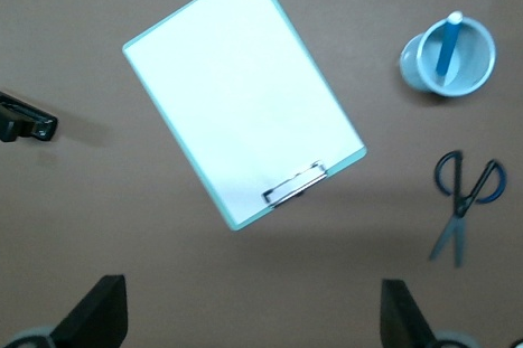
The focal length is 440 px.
Q: How far do I shift left or right to line up with the bright-blue marker at (x=454, y=20), in mm? Tell me briefly.
A: Looks like 200 mm to the right.
Q: how much up/down does the arm need to go, in the gripper frame, to face the bright-blue marker at (x=454, y=20) straight on
I need it in mm. Tell me briefly.
A: Should be 146 mm up.
Q: What's the remaining forward stroke to the bright-blue marker at (x=454, y=20), in mm? Tell me briefly.
A: Approx. 332 mm.
